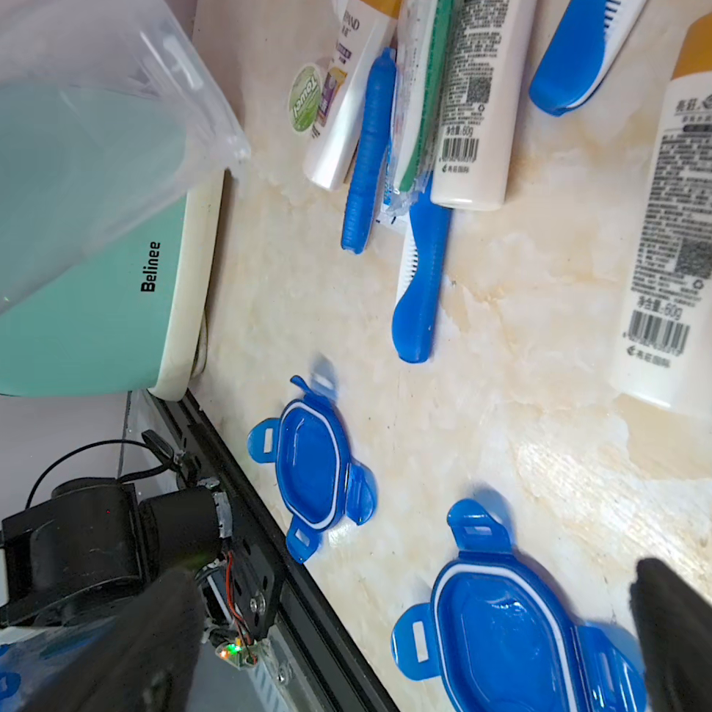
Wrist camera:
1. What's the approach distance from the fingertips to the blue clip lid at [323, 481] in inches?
I'd say 7.7 in.
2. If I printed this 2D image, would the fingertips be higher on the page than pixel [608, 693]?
Yes.
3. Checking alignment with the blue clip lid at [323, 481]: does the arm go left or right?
Confirmed: left.
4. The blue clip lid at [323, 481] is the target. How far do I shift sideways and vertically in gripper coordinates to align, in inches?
It's 2.6 in left and 6.4 in down.
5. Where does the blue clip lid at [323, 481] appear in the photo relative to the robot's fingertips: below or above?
The blue clip lid at [323, 481] appears above the robot's fingertips in the photo.
